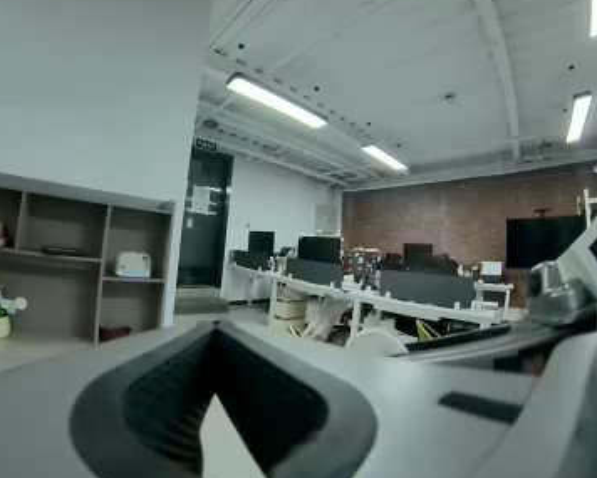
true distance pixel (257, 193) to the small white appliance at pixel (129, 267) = 12.1 feet.
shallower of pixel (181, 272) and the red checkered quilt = Not found.
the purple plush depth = Not found.
